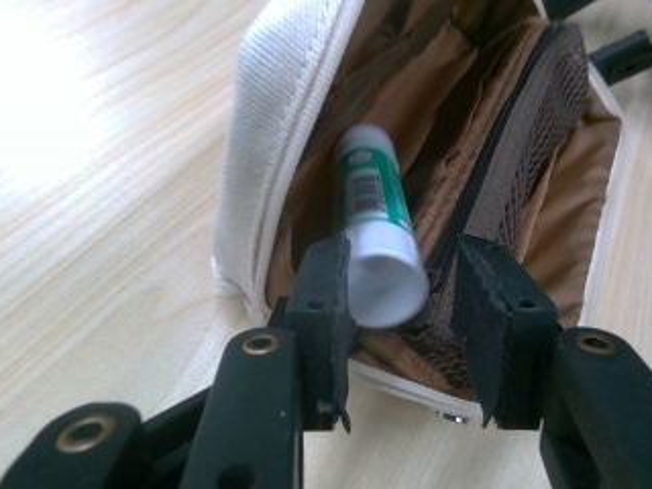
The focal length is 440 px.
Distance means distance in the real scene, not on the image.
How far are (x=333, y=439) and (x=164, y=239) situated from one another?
10.1 cm

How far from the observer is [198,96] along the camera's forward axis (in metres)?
0.23

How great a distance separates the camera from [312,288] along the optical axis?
0.08 m

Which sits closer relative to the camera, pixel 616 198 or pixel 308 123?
pixel 308 123

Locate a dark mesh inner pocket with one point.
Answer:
(514, 192)

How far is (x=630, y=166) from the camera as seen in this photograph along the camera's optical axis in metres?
0.23

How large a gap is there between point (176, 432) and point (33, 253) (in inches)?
5.56

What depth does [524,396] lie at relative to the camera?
7.3cm

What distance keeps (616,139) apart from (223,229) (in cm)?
19.4

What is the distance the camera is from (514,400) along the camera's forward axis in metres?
0.07

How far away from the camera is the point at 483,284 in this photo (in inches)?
3.23

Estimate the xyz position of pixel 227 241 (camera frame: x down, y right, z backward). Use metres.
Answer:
(-0.001, -0.029, -0.135)

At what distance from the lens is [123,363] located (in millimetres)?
155

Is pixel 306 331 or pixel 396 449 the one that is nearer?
pixel 306 331

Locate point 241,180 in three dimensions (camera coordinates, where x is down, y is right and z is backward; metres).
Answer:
(-0.017, -0.022, -0.121)

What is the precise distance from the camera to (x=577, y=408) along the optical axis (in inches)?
2.31

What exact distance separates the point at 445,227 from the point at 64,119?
183mm

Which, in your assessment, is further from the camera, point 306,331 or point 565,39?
point 565,39
